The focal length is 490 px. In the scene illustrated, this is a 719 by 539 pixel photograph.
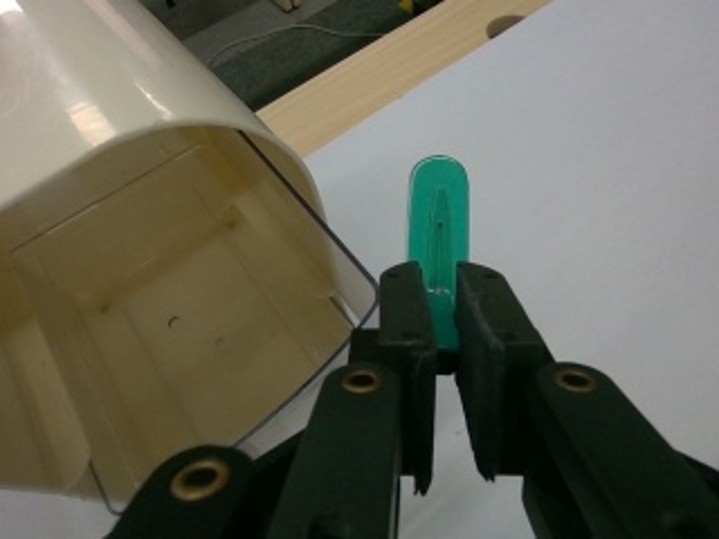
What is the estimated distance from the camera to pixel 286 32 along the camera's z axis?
162.0 centimetres

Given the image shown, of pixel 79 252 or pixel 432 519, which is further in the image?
pixel 79 252

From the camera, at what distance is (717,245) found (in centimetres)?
30.0

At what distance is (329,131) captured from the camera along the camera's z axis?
16.94 inches

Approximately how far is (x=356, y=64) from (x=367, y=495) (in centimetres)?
47.6

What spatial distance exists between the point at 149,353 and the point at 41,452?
0.120 metres

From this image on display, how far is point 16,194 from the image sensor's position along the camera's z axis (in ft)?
0.329

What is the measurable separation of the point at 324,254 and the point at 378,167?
208mm

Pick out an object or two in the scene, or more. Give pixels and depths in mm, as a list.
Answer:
- cream housing [135,337]: 310 mm
- green tube [439,239]: 131 mm

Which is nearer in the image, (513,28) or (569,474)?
(569,474)

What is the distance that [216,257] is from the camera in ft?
1.085

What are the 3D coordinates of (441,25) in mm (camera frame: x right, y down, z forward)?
(83, -246, 486)

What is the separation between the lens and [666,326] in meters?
0.279

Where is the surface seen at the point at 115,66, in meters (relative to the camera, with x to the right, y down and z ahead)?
(-0.057, -0.048, 0.120)

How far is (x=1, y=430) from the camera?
0.575 ft

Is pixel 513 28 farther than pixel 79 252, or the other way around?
pixel 513 28

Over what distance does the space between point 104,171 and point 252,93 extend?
4.323 ft

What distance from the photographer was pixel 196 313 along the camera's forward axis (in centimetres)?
31.3
